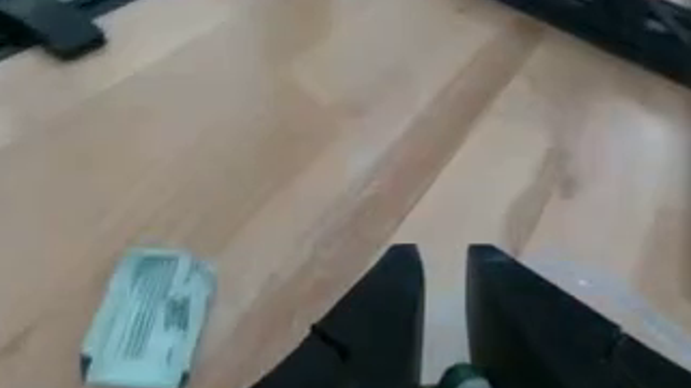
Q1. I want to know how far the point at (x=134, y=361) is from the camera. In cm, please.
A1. 21.0 cm from the camera.

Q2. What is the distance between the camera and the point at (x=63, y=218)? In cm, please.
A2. 24.6 cm or so.

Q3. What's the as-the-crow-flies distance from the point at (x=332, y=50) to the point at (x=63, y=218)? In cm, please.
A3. Approximately 16.7 cm.

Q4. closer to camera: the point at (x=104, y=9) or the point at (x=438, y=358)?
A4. The point at (x=438, y=358) is nearer the lens.

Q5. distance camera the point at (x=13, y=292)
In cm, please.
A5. Depth: 22.2 cm.

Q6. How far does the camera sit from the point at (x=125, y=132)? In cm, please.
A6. Maybe 28.4 cm.

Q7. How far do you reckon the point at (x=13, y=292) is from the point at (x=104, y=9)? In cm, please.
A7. It comes to 16.9 cm.

